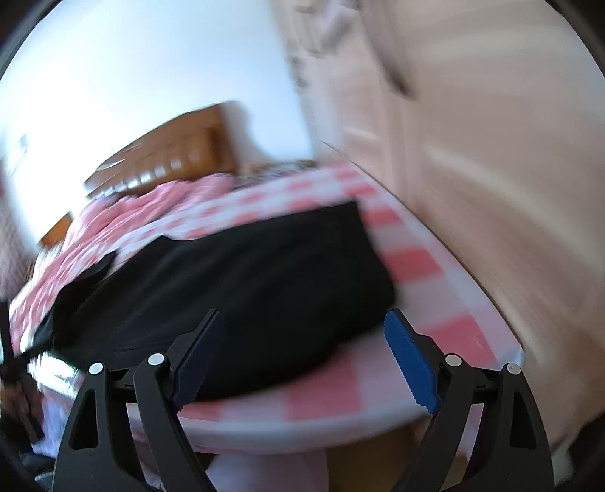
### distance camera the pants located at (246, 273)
About 260 mm.

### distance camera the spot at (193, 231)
About 470 mm.

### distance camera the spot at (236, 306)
About 216 mm.

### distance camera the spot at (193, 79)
About 1327 mm.

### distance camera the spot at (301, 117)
About 1606 mm.

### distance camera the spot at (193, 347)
About 77 mm.

